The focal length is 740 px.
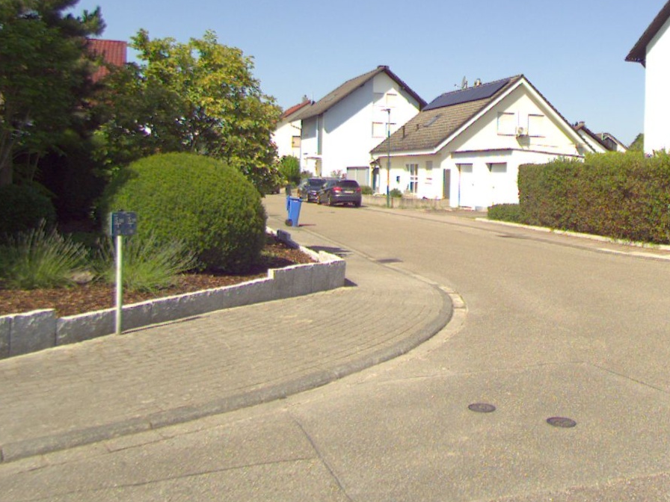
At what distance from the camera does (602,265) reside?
12.9 meters

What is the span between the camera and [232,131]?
12.7 meters

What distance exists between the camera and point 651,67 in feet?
86.7

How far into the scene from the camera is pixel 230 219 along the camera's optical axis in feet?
31.3

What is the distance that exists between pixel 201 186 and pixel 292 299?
186 centimetres

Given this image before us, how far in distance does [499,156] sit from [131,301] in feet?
93.2

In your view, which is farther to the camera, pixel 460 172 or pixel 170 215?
pixel 460 172

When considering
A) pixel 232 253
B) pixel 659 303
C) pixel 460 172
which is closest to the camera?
pixel 659 303

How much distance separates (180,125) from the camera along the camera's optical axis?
14241 millimetres

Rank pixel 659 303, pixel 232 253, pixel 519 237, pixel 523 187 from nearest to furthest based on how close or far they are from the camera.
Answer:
pixel 659 303, pixel 232 253, pixel 519 237, pixel 523 187

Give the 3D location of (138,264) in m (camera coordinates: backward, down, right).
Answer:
(-8.53, 0.12, -2.12)

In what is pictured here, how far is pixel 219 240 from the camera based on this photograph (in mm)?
9489

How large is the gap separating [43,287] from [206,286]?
1580mm

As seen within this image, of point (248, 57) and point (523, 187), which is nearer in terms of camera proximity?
point (248, 57)

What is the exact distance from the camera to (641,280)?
11059 millimetres

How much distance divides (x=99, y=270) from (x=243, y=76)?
17.9 ft

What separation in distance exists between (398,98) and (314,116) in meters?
8.09

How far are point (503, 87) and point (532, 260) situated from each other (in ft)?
100

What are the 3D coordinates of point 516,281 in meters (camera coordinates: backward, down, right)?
(-10.94, 0.45, 2.74)

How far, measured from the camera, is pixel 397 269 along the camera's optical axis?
12.4m

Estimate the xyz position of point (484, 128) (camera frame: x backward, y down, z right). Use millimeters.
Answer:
(-42409, -6909, 8854)

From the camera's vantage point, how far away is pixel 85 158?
53.8 ft

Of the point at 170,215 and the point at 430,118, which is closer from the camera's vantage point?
the point at 170,215
